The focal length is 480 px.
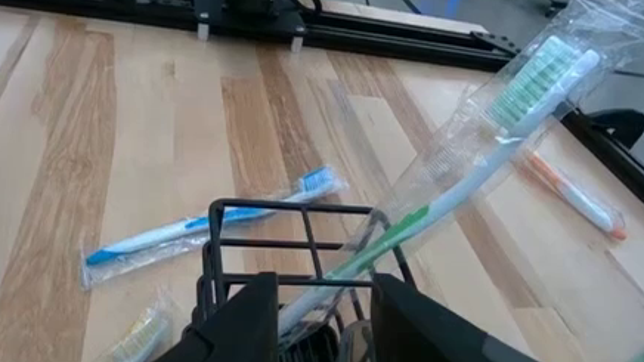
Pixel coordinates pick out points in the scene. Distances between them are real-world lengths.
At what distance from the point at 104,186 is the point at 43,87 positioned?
0.135m

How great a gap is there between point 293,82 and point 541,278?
0.294 m

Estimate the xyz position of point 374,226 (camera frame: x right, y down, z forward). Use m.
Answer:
(0.020, 0.018, 0.191)

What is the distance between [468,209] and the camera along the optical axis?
15.94 inches

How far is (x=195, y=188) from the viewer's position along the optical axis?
0.335 metres

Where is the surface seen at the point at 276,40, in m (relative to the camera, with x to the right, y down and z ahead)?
(-0.053, -0.160, 0.557)

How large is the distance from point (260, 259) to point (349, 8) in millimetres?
500

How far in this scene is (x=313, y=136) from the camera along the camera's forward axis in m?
0.430

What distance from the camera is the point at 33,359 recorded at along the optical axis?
211mm

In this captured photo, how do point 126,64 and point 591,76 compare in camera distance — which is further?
point 126,64

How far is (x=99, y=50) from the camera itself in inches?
17.68

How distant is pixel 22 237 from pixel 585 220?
17.33 inches

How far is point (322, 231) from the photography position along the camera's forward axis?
1.100 ft

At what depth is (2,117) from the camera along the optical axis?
0.338 meters

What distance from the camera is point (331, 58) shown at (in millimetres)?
573

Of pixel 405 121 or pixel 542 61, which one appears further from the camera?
pixel 405 121

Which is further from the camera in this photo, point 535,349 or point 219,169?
point 219,169
